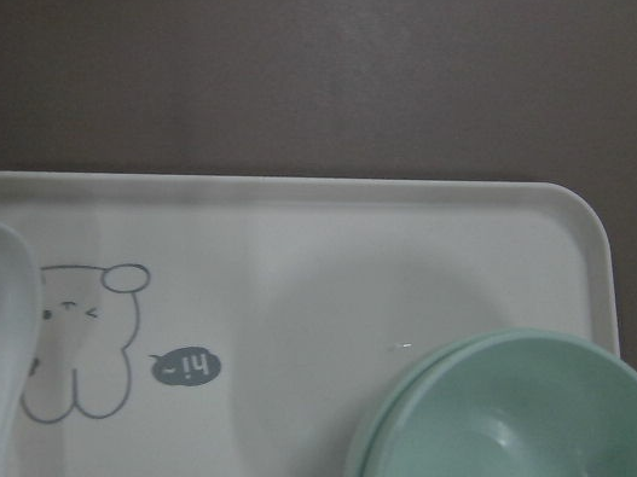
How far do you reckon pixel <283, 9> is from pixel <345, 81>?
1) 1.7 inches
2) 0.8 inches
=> 1
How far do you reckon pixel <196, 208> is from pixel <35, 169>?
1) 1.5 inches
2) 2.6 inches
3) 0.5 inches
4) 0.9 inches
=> 2
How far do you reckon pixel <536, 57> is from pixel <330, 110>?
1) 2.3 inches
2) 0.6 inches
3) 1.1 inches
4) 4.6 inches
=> 4
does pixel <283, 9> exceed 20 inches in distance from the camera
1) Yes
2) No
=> 2
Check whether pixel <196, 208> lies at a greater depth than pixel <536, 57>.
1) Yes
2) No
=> 2
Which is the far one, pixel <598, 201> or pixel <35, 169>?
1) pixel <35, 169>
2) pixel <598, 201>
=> 2
